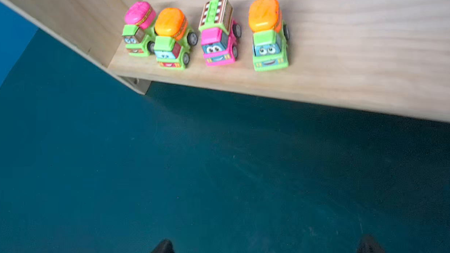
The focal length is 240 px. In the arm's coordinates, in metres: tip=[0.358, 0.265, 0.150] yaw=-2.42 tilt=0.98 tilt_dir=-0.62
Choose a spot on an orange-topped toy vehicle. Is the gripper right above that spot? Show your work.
Orange-topped toy vehicle: pixel (175, 40)
Where the gripper would land: (306, 247)
Error right in the image: about -0.097 m
Error up in the image: about 0.168 m
Image right, in the arm's axes = (cos(yaw), sin(yaw)) = (cos(-2.42), sin(-2.42)) = (-0.751, -0.661)
Image up, in the arm's axes = (-sin(yaw), cos(yaw)) = (0.661, -0.751)
Move = error right * image right + error up * image up = -0.097 * (-0.751, -0.661) + 0.168 * (0.661, -0.751) = (0.184, -0.062) m
New position = tip + move = (0.358, 0.265) + (0.184, -0.062) = (0.542, 0.203) m
Distance to move = sqrt(0.184^2 + (-0.062)^2) = 0.194 m
Lined up (within 0.02 m)? 0.194 >= 0.02, so no
